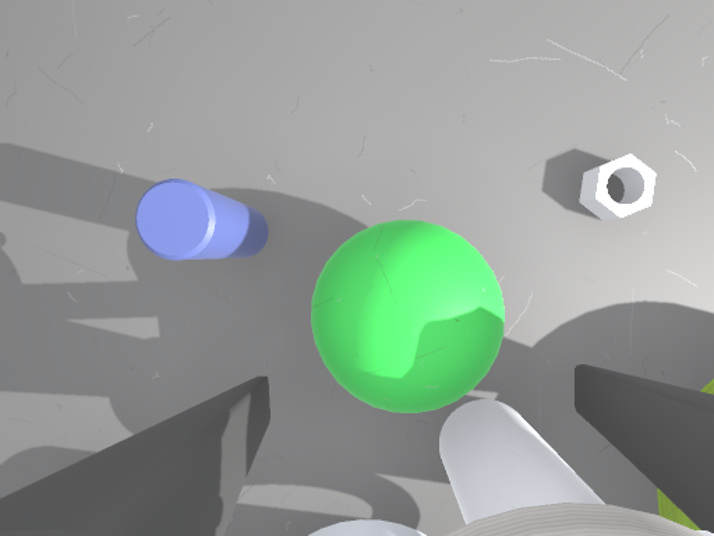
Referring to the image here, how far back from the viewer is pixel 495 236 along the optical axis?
5.57 inches

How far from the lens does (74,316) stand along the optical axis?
0.479 feet

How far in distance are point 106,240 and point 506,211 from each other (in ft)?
0.502

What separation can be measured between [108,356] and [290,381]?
72 mm

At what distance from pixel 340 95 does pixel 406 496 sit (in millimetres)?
155

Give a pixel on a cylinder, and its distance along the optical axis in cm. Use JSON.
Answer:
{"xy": [504, 462], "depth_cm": 10.4}

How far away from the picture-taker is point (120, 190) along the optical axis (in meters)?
0.144

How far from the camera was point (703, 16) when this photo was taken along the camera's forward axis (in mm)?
137

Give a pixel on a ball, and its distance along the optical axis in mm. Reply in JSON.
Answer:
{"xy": [407, 316], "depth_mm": 87}

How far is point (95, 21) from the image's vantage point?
14.2 cm

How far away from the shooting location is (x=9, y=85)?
0.143m

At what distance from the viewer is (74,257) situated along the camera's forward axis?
14.5cm

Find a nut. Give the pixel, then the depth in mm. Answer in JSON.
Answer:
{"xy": [632, 184], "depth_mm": 136}

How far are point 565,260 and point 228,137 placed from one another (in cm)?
13.5

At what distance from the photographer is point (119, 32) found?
142 mm

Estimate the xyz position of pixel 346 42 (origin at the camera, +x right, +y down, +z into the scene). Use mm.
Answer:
(-4, -84, 140)

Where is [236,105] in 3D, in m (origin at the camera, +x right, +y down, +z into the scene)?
(-0.045, -0.061, 0.142)
